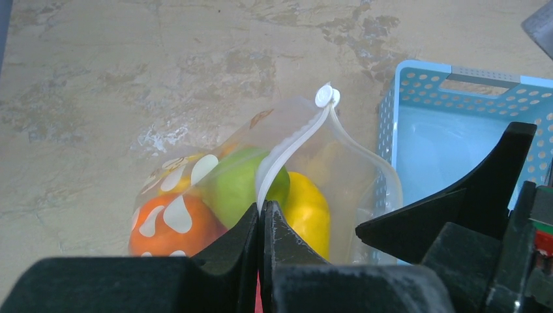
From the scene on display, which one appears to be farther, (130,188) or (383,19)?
(383,19)

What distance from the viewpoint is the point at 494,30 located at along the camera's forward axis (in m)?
0.44

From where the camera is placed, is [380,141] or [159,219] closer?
[159,219]

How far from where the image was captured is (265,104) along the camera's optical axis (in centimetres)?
39.8

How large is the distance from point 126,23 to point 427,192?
506mm

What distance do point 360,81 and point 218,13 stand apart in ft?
0.81

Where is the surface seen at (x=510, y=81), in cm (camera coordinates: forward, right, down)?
(32.1, 26.6, -9.0)

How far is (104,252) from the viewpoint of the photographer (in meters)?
0.34

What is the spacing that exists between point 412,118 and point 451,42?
0.509 ft

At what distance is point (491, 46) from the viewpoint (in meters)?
0.43

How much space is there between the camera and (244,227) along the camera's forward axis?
0.330 feet

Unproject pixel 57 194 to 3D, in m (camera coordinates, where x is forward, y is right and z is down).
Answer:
(0.356, -0.287, 0.046)

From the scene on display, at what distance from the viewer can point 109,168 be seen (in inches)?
14.45

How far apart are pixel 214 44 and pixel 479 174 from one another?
391 millimetres

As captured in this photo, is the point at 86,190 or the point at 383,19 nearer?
the point at 86,190

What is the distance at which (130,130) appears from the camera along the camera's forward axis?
0.38 meters

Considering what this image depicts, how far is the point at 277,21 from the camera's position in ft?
1.44

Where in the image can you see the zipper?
[294,147]
